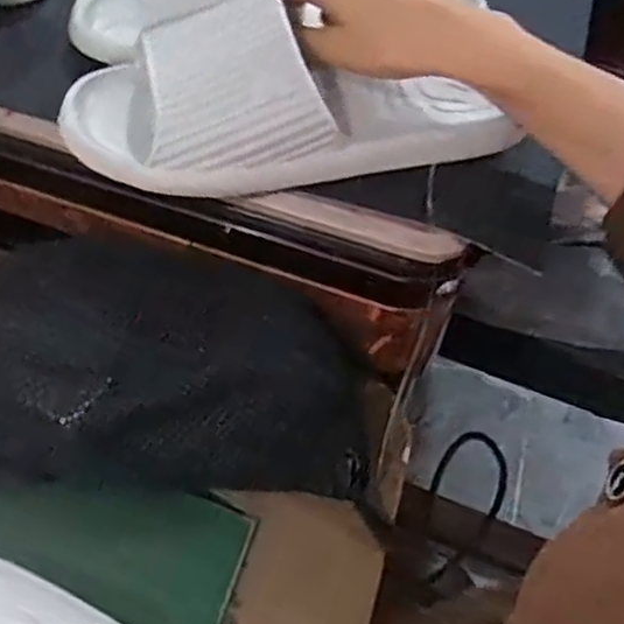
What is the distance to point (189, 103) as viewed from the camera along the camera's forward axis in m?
0.407

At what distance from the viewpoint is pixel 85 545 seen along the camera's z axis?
1.344 ft

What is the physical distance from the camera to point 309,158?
0.426m

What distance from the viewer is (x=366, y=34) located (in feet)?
1.400

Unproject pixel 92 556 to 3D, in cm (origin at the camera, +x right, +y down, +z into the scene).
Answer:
(-11.8, 12.9, 40.9)

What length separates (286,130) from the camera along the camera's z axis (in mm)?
410

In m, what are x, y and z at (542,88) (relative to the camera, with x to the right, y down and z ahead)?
(0.116, -0.118, 0.416)

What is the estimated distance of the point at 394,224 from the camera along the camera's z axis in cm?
43.6

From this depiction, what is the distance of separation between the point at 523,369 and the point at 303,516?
534 millimetres

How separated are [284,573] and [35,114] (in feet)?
1.021

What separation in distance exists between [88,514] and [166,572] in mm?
51

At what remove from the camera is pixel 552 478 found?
126.9 centimetres

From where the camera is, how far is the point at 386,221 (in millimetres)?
435

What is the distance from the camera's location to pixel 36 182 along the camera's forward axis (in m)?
0.489

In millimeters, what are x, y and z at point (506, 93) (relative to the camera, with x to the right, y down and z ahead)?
(101, -118, 425)

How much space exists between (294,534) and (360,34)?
0.276 metres

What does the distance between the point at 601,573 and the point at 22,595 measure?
0.244 m

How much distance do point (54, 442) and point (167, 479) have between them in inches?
2.61
